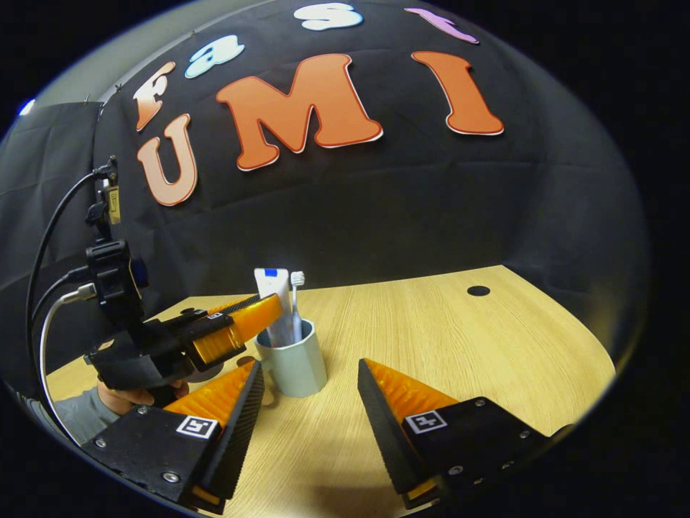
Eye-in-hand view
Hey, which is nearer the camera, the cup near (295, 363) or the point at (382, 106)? The cup near (295, 363).
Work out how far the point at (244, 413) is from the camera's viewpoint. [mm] Roughly 78 millimetres.
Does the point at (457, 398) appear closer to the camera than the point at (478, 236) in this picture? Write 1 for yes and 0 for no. 1
